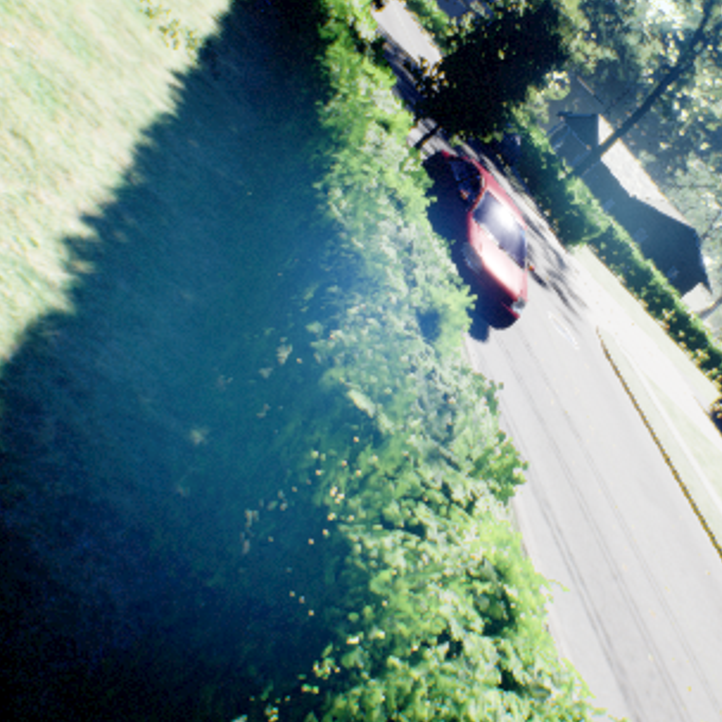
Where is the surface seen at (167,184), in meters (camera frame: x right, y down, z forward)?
(-1.82, -1.77, 7.78)

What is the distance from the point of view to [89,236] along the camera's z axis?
20.5 ft

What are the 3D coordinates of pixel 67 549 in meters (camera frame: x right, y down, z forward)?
(-1.39, 0.89, 4.37)

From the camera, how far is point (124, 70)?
346 inches

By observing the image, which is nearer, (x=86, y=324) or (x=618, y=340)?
(x=86, y=324)

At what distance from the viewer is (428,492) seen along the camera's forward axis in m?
3.66

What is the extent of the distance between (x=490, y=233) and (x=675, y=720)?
25.9 ft

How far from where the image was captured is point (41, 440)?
4.68m

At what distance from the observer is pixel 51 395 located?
4.94 metres

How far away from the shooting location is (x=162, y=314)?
629 centimetres

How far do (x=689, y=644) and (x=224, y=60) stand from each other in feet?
36.3

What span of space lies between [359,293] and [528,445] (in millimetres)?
6941

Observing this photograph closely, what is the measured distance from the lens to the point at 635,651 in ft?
29.6

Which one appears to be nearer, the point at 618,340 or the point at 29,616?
the point at 29,616

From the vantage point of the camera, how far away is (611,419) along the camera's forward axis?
54.8ft

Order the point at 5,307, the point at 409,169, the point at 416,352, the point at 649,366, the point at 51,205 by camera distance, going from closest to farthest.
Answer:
the point at 416,352 → the point at 5,307 → the point at 51,205 → the point at 409,169 → the point at 649,366

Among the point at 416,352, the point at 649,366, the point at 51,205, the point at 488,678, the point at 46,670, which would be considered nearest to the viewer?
the point at 488,678

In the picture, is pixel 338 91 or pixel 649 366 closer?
pixel 338 91

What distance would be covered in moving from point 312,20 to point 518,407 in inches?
311

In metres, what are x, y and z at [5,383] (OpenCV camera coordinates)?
(-1.88, 0.07, 4.75)

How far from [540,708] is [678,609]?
9408 mm

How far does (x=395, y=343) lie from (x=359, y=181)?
2712 mm

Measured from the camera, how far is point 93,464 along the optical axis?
4.84 meters
